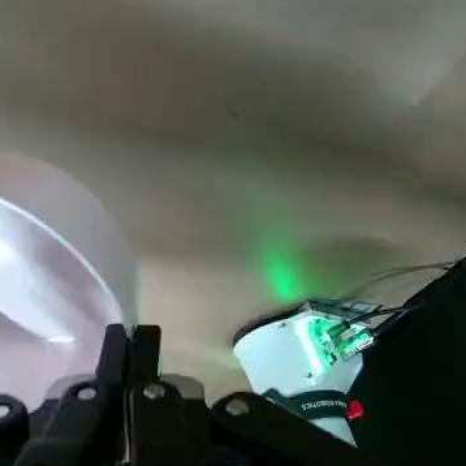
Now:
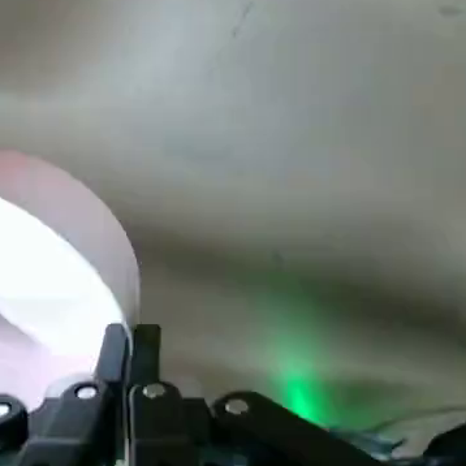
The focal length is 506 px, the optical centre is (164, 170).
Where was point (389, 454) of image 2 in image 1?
[368, 322]
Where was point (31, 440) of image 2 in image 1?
on the gripper
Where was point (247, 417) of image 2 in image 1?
on the gripper
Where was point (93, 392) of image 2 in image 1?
on the gripper
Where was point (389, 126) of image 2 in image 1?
out of view
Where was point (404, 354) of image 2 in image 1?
[360, 208]
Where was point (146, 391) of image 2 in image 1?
on the gripper
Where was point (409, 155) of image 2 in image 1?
out of view
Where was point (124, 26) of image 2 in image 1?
out of view
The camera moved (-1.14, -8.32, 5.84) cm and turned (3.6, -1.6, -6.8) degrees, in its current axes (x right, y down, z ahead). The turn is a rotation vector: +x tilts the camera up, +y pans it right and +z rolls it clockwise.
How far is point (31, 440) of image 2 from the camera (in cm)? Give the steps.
Match in image 1: it moves with the camera, so can't triangulate
Depth ≈ 8.6 cm
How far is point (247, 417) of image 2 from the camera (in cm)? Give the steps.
Match in image 1: it moves with the camera, so can't triangulate
Depth ≈ 9.8 cm
